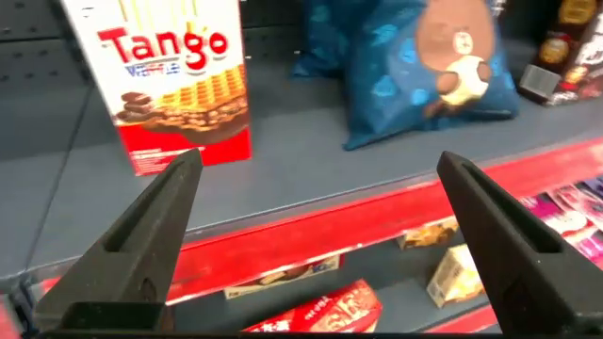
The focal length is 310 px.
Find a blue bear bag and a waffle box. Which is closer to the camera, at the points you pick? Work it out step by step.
Blue bear bag: at (430, 81), depth ~ 27.2 cm
Waffle box: at (162, 45), depth ~ 20.1 cm
Compare the depths: 20.1 < 27.2
Closer to the camera: waffle box
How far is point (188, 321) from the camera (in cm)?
59.5
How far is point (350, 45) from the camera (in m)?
0.32
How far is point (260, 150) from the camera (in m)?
0.29
